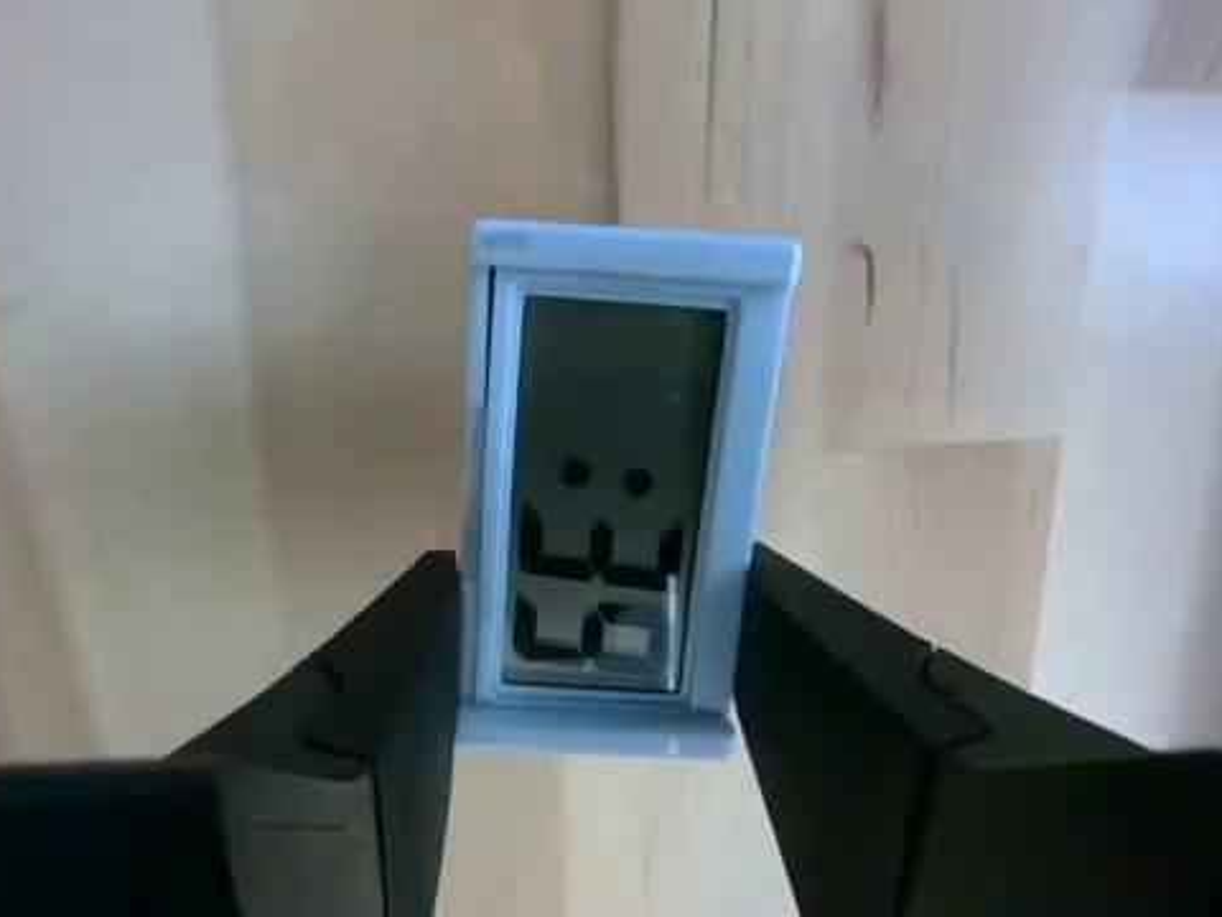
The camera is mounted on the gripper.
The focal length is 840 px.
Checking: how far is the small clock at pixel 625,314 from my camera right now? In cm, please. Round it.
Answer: Approximately 9 cm.
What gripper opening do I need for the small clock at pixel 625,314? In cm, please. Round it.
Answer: I'd say 3 cm.
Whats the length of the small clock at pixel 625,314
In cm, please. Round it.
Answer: Maybe 6 cm.
